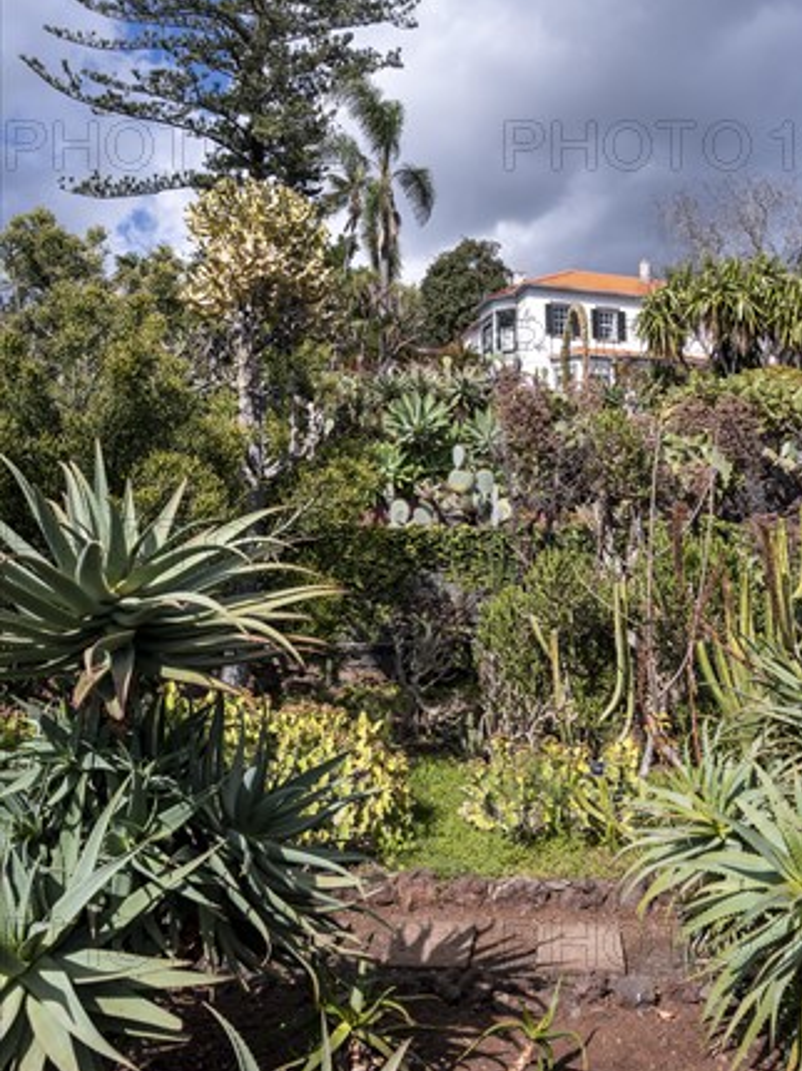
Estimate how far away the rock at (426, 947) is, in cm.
411.3
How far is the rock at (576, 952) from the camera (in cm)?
409.8
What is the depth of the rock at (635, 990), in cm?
363.1
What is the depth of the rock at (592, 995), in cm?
363.9
